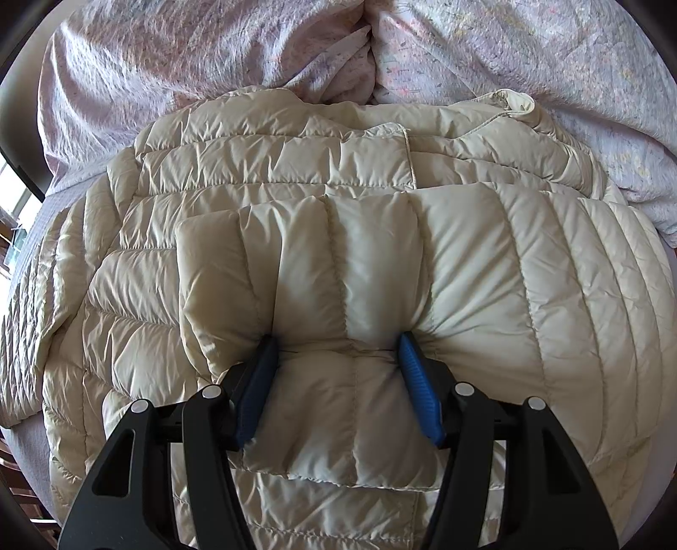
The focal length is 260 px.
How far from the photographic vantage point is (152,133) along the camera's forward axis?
160 millimetres

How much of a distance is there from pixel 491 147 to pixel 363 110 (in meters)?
0.098

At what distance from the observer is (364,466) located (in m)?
0.082

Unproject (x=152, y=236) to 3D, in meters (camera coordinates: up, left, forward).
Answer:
(0.024, 0.111, 0.132)

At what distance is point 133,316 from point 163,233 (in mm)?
52

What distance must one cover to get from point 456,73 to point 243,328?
0.763 ft

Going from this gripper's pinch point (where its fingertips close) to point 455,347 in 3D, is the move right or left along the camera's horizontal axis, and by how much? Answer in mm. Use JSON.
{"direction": "right", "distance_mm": 56}

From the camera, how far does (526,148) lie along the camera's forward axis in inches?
5.41

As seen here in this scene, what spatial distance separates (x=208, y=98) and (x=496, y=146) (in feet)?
0.775

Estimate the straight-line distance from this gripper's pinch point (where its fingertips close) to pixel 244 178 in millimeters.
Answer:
109

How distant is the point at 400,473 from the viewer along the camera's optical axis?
7.9 centimetres

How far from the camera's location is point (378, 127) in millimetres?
154

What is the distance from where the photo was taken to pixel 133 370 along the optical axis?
3.96 inches

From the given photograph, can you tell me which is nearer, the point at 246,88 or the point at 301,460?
the point at 301,460

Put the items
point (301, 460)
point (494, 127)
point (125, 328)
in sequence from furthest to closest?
point (494, 127), point (125, 328), point (301, 460)

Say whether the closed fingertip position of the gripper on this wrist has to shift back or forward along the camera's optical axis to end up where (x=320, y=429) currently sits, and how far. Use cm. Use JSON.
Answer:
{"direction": "back", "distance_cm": 3.7}

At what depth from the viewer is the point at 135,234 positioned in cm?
13.5

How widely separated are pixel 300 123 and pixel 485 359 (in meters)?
0.178

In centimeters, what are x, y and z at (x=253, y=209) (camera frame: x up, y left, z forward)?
(2.9, 3.6, 11.0)

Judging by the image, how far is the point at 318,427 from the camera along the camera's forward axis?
9.3cm

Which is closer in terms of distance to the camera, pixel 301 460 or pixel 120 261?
pixel 301 460

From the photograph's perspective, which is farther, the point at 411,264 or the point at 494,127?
the point at 494,127

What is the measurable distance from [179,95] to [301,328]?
0.777ft

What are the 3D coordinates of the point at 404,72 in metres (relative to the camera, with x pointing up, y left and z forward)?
(0.164, -0.058, 0.160)

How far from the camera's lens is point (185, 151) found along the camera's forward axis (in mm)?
151

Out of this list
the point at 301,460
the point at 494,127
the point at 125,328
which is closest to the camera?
the point at 301,460

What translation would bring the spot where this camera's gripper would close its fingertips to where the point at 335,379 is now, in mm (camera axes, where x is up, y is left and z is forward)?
(-8, 0, -23)
